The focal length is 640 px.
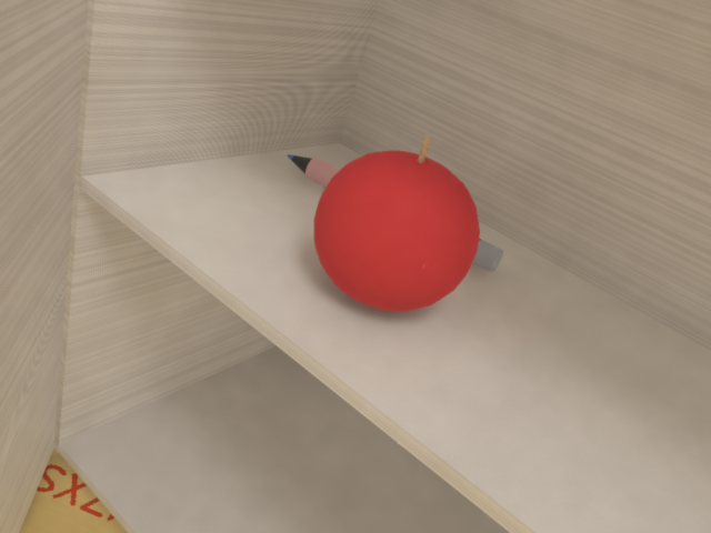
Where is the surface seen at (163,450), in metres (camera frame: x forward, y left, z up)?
(0.391, 0.117, -0.112)

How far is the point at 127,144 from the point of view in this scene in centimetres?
30.2

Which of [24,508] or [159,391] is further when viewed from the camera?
[159,391]

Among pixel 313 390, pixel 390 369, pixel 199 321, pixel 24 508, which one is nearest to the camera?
pixel 390 369

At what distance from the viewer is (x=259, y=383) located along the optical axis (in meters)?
0.466

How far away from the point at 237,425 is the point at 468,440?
0.812 feet

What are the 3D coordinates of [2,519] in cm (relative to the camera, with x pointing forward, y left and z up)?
(28.6, 15.7, -11.3)

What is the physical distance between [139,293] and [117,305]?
14 mm

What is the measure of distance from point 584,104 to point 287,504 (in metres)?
0.280

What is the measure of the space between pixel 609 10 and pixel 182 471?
0.342 metres

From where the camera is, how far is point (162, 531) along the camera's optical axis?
34.4 cm

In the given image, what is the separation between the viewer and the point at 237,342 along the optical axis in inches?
18.22

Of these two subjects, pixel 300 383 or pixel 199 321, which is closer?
pixel 199 321

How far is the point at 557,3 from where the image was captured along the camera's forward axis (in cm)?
32.7

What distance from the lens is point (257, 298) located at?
24.7cm

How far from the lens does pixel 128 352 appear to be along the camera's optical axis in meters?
0.378

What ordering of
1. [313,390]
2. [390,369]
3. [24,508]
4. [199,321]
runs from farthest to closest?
[313,390], [199,321], [24,508], [390,369]

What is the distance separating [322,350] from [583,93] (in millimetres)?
201

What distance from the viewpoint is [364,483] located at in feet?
1.355

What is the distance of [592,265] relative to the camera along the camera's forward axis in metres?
0.347

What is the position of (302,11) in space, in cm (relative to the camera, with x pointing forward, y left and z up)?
(34.4, 2.8, 13.7)

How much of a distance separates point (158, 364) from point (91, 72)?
19.8cm

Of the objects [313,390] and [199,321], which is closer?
[199,321]
